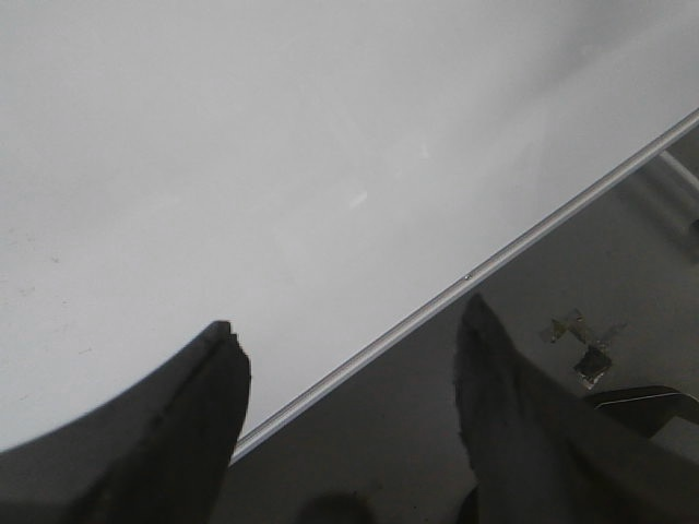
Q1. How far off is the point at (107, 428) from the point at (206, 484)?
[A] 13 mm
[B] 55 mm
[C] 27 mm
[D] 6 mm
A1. [C]

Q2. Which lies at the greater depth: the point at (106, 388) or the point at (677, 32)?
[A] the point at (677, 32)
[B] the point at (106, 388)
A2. [A]

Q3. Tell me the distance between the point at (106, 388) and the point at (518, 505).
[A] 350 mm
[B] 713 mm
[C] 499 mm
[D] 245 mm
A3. [A]

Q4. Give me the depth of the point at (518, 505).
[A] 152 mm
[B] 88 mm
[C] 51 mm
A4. [B]

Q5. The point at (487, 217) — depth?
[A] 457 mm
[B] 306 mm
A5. [A]

